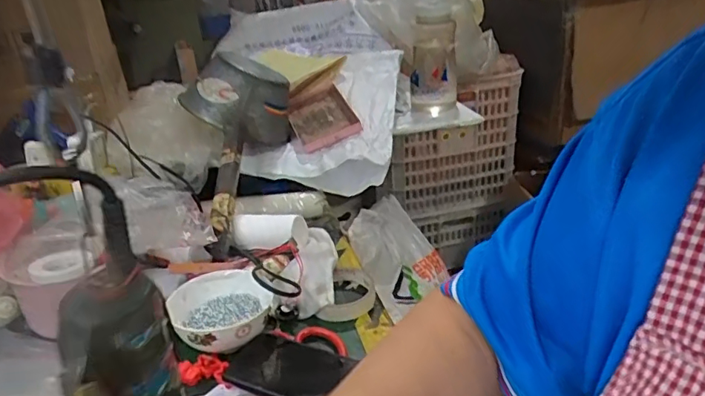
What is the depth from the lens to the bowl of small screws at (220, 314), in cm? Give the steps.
Edge pixels: (166, 304), (273, 304)
True size parallel to the image plane ≈ 11.7 cm
Size in the image = 273 - 166 = 107 px
Focal length ≈ 540 px
Distance = focal length × true size / size in the image = 540 × 11.7 / 107 = 59.0 cm
